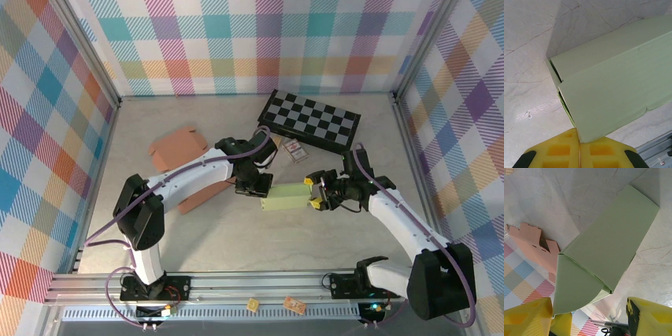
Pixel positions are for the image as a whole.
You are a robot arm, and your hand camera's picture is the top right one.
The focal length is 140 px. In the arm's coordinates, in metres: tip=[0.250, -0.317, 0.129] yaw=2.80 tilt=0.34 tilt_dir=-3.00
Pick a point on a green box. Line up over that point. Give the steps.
Green box: pixel (626, 83)
Going straight down, the gripper lands at: (555, 87)
Gap right in the picture: about 0.030 m
Gap up in the picture: about 0.035 m
Picture right, in the arm's axes = (cos(yaw), sin(yaw)) = (cos(2.80), sin(2.80)) = (-0.942, 0.335)
Picture up, in the arm's axes = (-sin(yaw), cos(yaw)) = (-0.335, -0.942)
Move = gap right * picture right + gap up * picture up = 0.030 * (-0.942, 0.335) + 0.035 * (-0.335, -0.942) = (-0.040, -0.023) m
Target = tip + move = (0.250, -0.317) + (-0.040, -0.023) = (0.210, -0.340) m
Distance to move = sqrt((-0.040)^2 + (-0.023)^2) = 0.046 m
Lined up before moving (within 0.02 m)? 0.046 >= 0.02, so no
